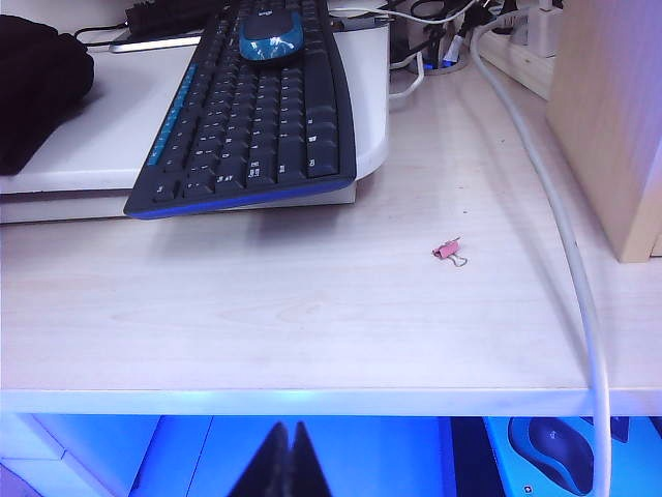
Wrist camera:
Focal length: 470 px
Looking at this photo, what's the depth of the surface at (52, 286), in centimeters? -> 34.7 centimeters, roughly.
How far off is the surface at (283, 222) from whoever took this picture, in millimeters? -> About 370 millimeters from the camera.
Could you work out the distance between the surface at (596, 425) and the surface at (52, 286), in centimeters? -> ~35.9 centimeters
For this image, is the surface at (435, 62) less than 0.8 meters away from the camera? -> Yes
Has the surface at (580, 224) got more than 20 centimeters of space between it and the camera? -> Yes
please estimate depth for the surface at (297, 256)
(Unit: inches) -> 13.3 inches, roughly.
